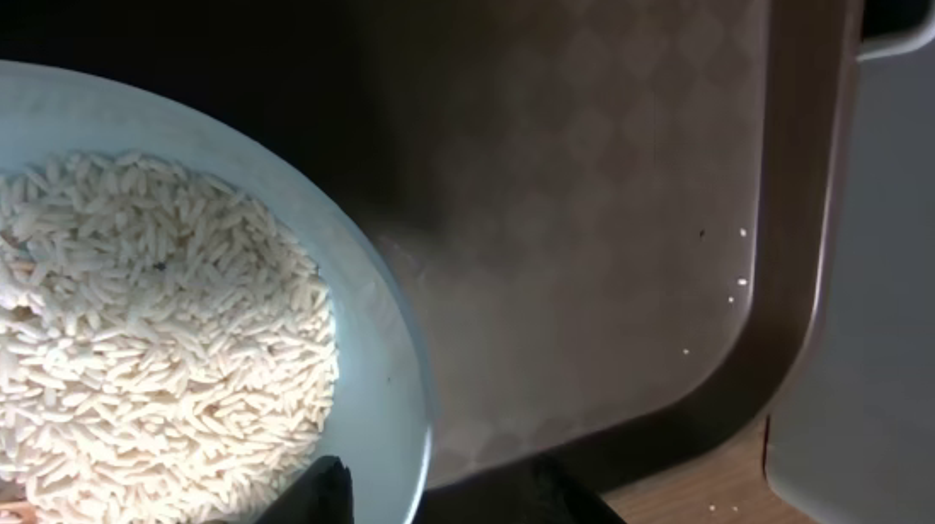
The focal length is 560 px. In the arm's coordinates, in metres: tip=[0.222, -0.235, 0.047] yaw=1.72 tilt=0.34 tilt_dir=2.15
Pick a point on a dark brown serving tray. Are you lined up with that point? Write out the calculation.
Dark brown serving tray: pixel (598, 239)
Going straight down, the gripper lands at: (399, 427)
Error right in the image ≈ 0.066 m
Error up in the image ≈ 0.028 m
Image right, in the arm's axes = (cos(yaw), sin(yaw)) = (cos(1.72), sin(1.72)) = (-0.149, 0.989)
Image up, in the arm's axes = (-sin(yaw), cos(yaw)) = (-0.989, -0.149)
Move = error right × image right + error up × image up = 0.066 × (-0.149, 0.989) + 0.028 × (-0.989, -0.149) = (-0.038, 0.061) m
Goal = tip + move = (0.222, -0.235) + (-0.038, 0.061) = (0.184, -0.174) m
Distance to move = √((-0.038)² + 0.061²) = 0.072 m
Lined up (within 0.02 m)? 0.072 ≥ 0.02, so no
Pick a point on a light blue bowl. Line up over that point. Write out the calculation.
Light blue bowl: pixel (392, 375)
Going straight down, the gripper lands at: (399, 427)
Error right in the image ≈ 0.000 m
Error up in the image ≈ 0.008 m
Image right, in the arm's axes = (cos(yaw), sin(yaw)) = (cos(1.72), sin(1.72)) = (-0.149, 0.989)
Image up, in the arm's axes = (-sin(yaw), cos(yaw)) = (-0.989, -0.149)
Move = error right × image right + error up × image up = 0.000 × (-0.149, 0.989) + 0.008 × (-0.989, -0.149) = (-0.008, -0.001) m
Goal = tip + move = (0.222, -0.235) + (-0.008, -0.001) = (0.214, -0.236) m
Distance to move = √((-0.008)² + (-0.001)²) = 0.008 m
Lined up before the move (within 0.02 m)? 0.008 < 0.02, so yes
